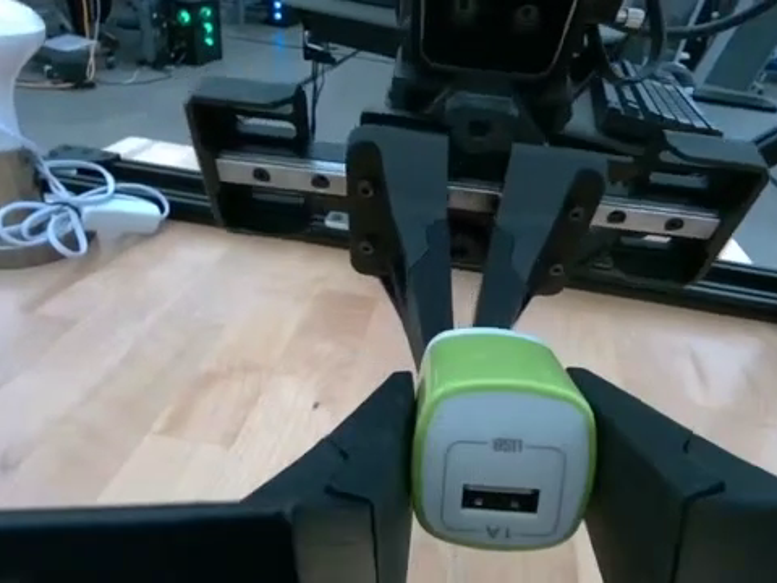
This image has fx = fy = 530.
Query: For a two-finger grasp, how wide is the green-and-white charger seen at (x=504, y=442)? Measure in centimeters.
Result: 2.8 centimeters.
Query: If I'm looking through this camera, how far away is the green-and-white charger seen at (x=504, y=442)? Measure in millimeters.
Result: 80 millimeters.
